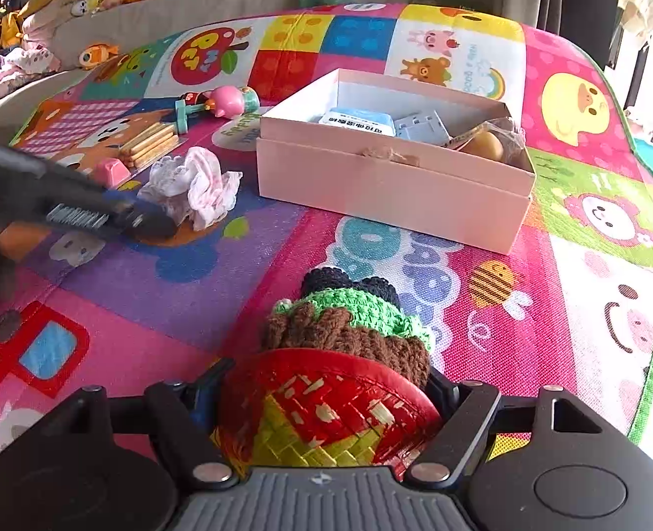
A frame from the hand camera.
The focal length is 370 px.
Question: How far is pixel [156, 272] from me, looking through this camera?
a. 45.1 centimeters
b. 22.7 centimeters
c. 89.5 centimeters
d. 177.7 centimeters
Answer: b. 22.7 centimeters

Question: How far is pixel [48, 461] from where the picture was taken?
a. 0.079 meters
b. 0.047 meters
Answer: b. 0.047 meters

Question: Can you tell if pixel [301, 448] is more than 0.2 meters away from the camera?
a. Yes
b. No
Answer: b. No

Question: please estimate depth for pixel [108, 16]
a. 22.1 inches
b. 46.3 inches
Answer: b. 46.3 inches

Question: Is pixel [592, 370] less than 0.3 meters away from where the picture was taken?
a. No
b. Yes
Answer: b. Yes

